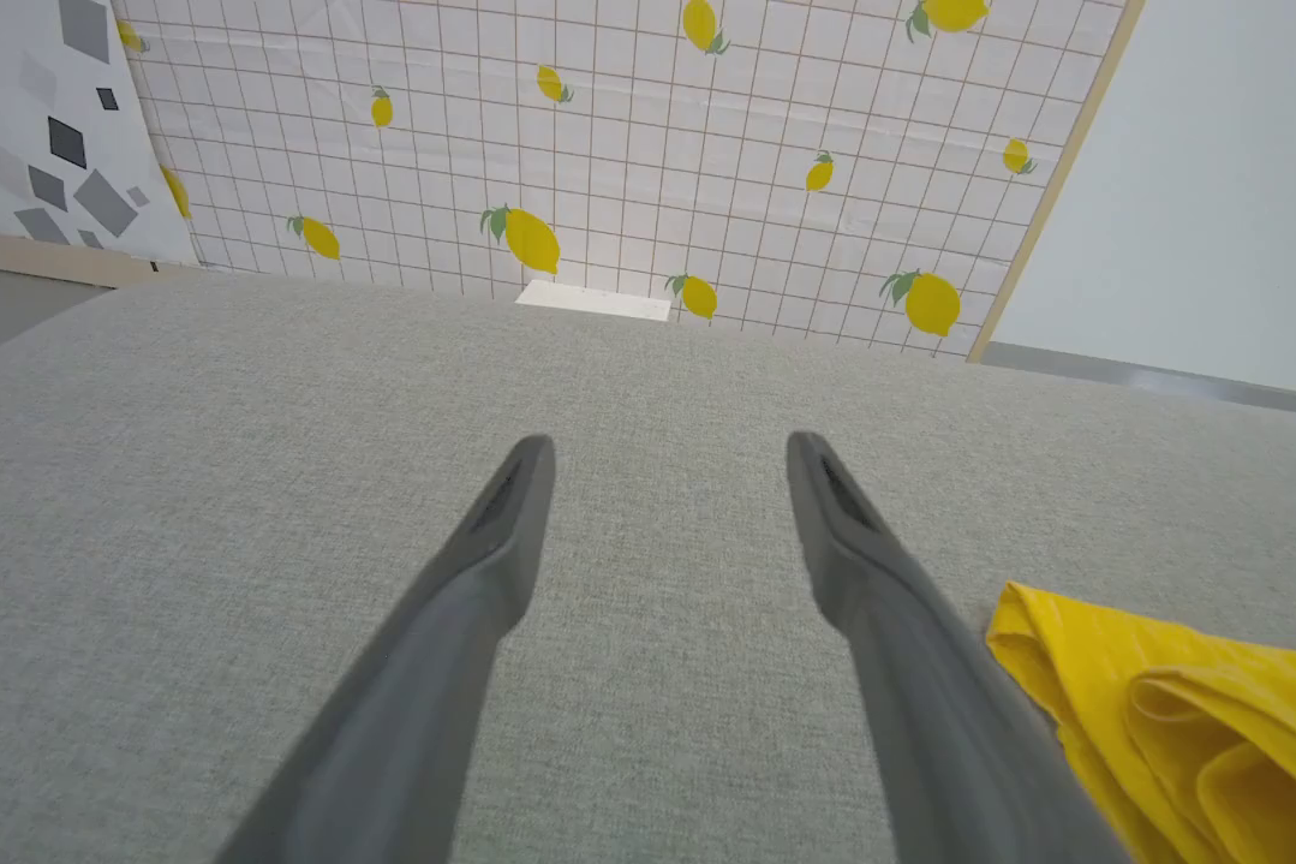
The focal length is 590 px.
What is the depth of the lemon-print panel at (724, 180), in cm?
83.0
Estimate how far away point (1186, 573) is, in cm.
22.6
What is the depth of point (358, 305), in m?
0.355
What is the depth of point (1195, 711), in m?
0.146
